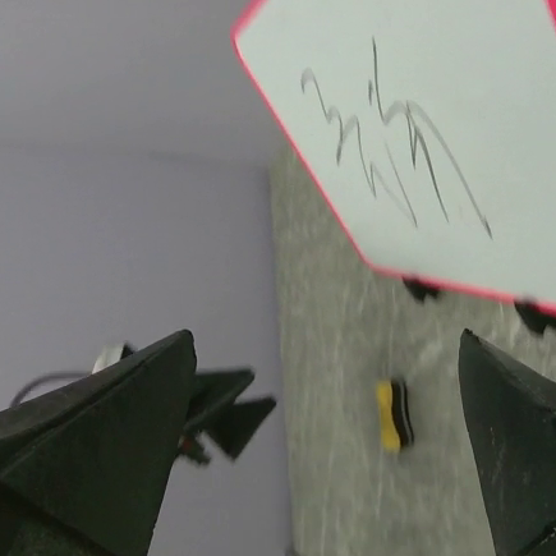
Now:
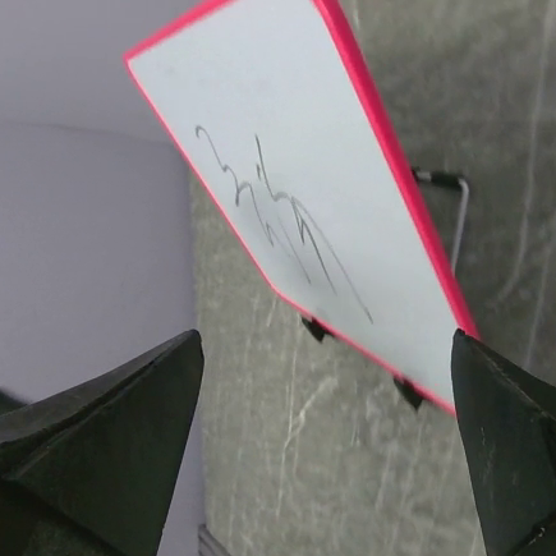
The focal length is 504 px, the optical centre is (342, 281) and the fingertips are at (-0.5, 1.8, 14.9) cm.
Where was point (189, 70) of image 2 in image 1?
[307, 2]
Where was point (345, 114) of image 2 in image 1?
out of view
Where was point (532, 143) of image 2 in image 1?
out of view
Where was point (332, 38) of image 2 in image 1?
out of view
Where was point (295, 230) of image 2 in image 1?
[406, 152]
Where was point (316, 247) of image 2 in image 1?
[429, 161]
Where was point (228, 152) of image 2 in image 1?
[336, 88]
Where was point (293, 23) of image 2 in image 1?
out of view
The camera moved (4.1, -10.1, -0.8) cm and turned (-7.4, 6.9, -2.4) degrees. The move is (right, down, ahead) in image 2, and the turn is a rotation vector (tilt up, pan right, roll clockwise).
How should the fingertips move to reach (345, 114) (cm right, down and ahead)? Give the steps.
In image 1: out of view, so can't triangulate
Depth by eye: about 19.7 cm
Right of the camera = (x - centre x) * depth / focal length = (345 - 342) * 19.7 / 504 = 0.1 cm
Down from the camera = (y - centre y) * depth / focal length = (114 - 281) * 19.7 / 504 = -6.5 cm
From the fingertips = (right, down, depth) - fingertips = (0.1, -6.5, 19.7) - (-0.5, 1.8, 14.9) = (0.6, -8.3, 4.8) cm
Between the fingers? no
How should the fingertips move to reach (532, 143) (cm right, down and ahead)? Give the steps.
In image 1: out of view, so can't triangulate
Depth by eye: about 31.3 cm
Right of the camera = (x - centre x) * depth / focal length = (532 - 342) * 31.3 / 504 = 11.8 cm
Down from the camera = (y - centre y) * depth / focal length = (143 - 281) * 31.3 / 504 = -8.6 cm
From the fingertips = (right, down, depth) - fingertips = (11.8, -8.6, 31.3) - (-0.5, 1.8, 14.9) = (12.3, -10.4, 16.4) cm
Between the fingers? no
